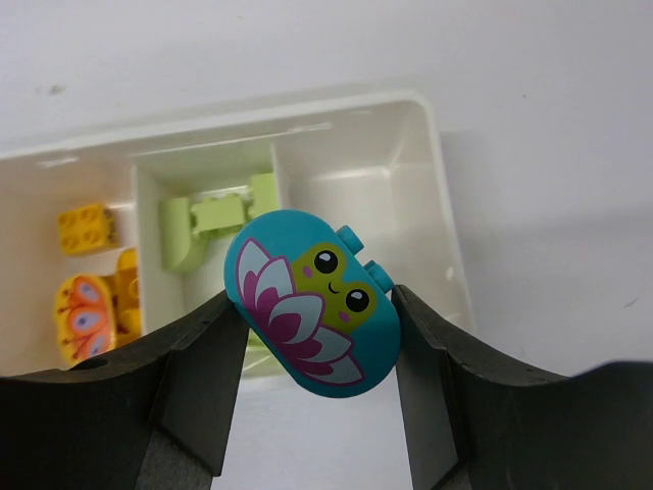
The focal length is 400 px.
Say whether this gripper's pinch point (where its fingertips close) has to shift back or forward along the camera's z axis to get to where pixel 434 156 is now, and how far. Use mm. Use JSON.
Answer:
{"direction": "forward", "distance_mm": 58}

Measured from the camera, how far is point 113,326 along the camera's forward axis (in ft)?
0.850

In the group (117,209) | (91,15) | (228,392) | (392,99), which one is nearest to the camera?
(228,392)

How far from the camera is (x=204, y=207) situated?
0.264 m

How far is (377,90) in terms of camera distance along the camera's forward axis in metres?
0.311

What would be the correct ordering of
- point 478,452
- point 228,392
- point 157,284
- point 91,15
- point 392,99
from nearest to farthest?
1. point 478,452
2. point 228,392
3. point 392,99
4. point 157,284
5. point 91,15

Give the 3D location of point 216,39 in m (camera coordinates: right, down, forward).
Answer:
(-0.096, -0.164, 0.321)

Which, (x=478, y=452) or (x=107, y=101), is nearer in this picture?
(x=478, y=452)

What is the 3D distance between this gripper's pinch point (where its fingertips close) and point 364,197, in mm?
158

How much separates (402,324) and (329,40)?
273 mm

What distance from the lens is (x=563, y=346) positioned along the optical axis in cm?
28.1

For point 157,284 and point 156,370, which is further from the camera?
point 157,284

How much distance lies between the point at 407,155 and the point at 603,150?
164 mm

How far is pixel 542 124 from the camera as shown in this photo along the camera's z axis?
30.4cm

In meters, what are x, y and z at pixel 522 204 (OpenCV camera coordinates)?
(0.139, -0.028, 0.295)

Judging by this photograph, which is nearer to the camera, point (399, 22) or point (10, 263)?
point (10, 263)

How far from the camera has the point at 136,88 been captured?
0.317m

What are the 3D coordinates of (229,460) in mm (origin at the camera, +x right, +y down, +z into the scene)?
(-74, 152, 276)

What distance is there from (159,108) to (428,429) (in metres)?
0.312

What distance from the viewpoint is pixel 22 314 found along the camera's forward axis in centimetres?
25.6

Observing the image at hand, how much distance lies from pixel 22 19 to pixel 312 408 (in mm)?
390

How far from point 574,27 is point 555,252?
183 mm

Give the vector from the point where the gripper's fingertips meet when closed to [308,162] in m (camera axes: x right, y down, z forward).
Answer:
(-0.013, -0.073, 0.124)

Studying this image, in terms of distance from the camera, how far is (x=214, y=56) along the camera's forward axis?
0.319 metres

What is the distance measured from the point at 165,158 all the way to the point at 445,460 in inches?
8.83

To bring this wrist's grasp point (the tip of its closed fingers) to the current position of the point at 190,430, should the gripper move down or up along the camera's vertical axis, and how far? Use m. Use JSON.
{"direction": "down", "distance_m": 0.022}

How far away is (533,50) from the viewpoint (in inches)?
12.30
